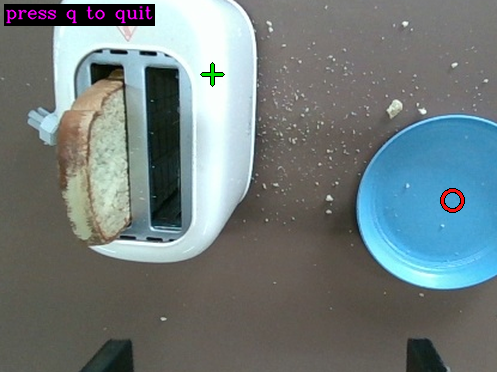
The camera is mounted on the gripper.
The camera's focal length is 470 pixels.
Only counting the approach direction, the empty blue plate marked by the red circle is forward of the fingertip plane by 349mm.
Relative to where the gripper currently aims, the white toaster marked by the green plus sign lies 54mm left and 119mm up.
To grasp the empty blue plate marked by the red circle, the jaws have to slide right.
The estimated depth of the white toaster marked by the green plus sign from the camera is 335mm.
